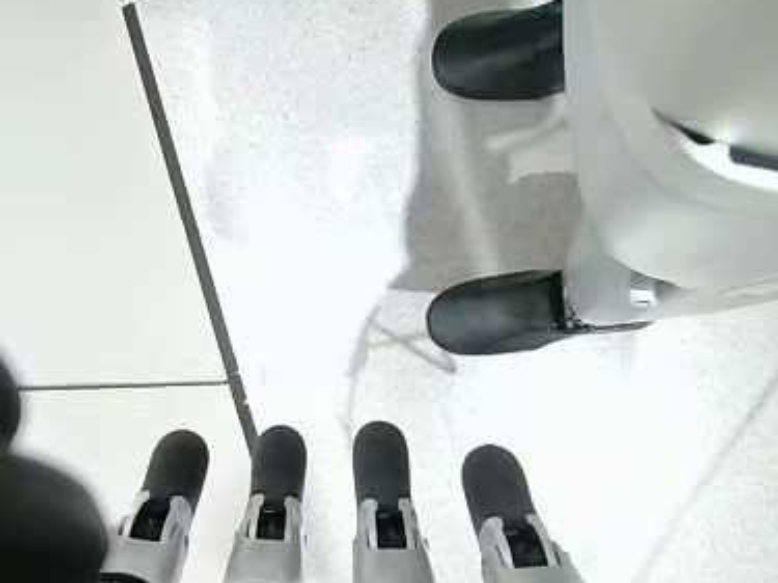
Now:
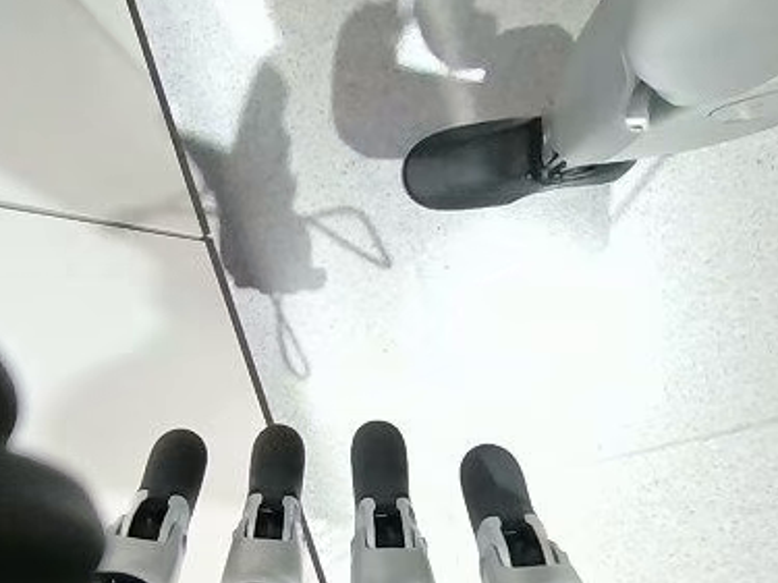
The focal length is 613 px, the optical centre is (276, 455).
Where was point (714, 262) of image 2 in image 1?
[756, 416]
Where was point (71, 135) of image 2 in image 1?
[98, 292]
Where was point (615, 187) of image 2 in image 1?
[641, 341]
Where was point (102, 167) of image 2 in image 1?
[127, 319]
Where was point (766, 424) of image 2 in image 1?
out of view
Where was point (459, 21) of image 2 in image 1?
[482, 184]
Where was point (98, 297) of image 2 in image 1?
[108, 445]
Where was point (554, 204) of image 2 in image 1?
[581, 353]
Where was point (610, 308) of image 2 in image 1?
[646, 458]
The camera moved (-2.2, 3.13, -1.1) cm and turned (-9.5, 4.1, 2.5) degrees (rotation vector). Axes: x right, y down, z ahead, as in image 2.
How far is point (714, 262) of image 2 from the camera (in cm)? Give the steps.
In image 1: (756, 416)
Lens distortion: small
Corrected for the turn = (756, 416) rotated by (9.5, -4.1, -2.5) degrees = (696, 297)
Parallax in y = 297 - 262 = 35 px
Pixels from centre = 297 - 455 = -158 px
Depth = (focal length × move down - pixels from centre × move ahead) / parallax = (613 × 3.13 - (-158) × (-1.1)) / 35 = (1918.69 - 173.8) / 35 = 1744.89 / 35 = 49.9 cm
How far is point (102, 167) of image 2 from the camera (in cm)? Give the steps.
In image 1: (127, 319)
Lens distortion: small
Corrected for the turn = (127, 319) rotated by (9.5, -4.1, -2.5) degrees = (62, 211)
Parallax in y = 211 - 167 = 44 px
Pixels from centre = 211 - 455 = -244 px
Depth = (focal length × move down - pixels from centre × move ahead) / parallax = (613 × 3.13 - (-244) × (-1.1)) / 44 = (1918.69 - 268.4) / 44 = 1650.29 / 44 = 37.5 cm
